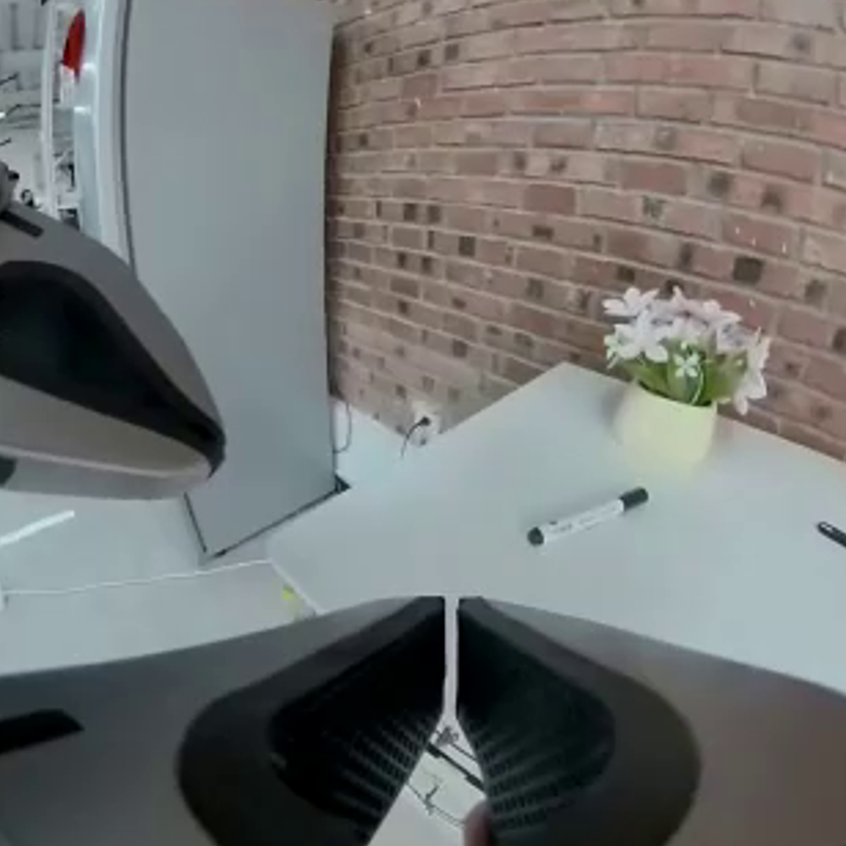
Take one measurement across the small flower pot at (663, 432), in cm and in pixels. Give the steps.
True size ≈ 12.1 cm
Edge pixels: (617, 418), (710, 445)
Size in the image = sqrt((710 - 617)^2 + (445 - 418)^2) = 97 px
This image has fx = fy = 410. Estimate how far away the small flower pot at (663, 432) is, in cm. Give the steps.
Depth = focal length * true size / size in the image = 410 * 12.1 / 97 = 51.1 cm
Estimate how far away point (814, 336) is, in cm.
52.0
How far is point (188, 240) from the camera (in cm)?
80.4
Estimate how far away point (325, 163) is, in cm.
110.0
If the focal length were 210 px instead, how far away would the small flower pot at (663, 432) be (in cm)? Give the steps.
Depth = focal length * true size / size in the image = 210 * 12.1 / 97 = 26.2 cm
